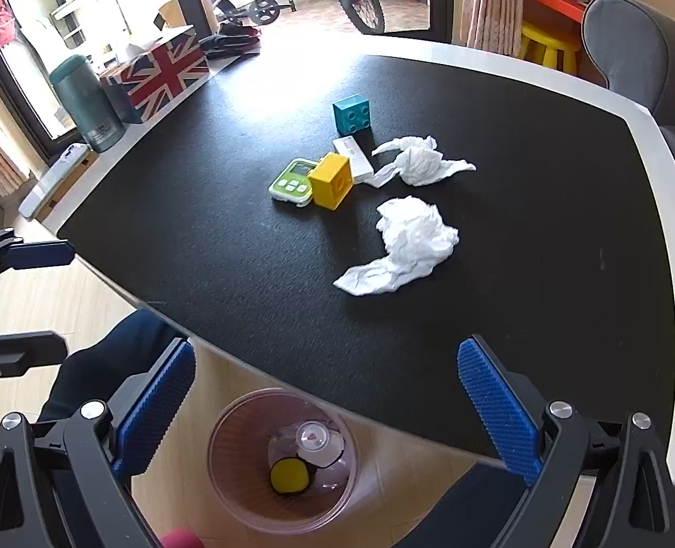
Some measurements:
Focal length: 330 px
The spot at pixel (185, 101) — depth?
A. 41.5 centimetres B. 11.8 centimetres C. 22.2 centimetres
A
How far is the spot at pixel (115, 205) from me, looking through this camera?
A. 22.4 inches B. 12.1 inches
B
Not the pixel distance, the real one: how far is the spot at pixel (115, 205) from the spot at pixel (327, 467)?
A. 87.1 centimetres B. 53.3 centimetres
B
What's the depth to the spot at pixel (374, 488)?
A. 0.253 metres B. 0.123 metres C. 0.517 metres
C
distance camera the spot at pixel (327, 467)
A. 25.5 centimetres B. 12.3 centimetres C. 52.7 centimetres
C
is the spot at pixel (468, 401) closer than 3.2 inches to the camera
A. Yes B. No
B
